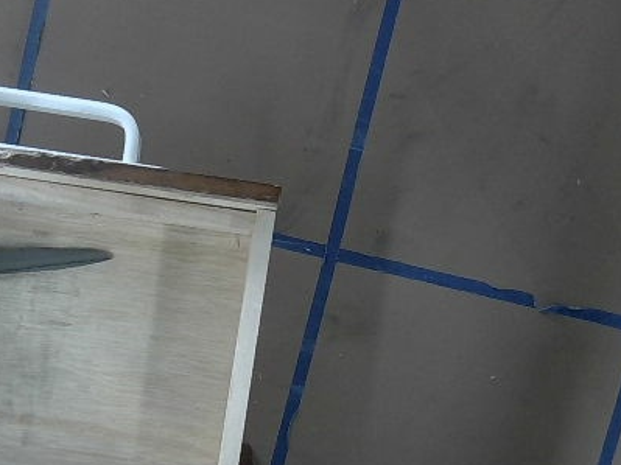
The distance between the lens and the surface at [168, 437] is 39.5 centimeters.
The distance between the lens and the surface at [475, 108] is 53.3 centimeters.
The distance between the lens and the surface at [31, 279] is 39.3 centimeters.
The distance between the lens and the surface at [564, 173] is 53.9 centimeters.
The distance between the lens and the surface at [78, 62] is 51.0 centimeters.
The distance between the lens and the surface at [536, 266] is 53.8 centimeters.
The distance from the camera to the surface at [455, 423] is 53.5 centimeters.
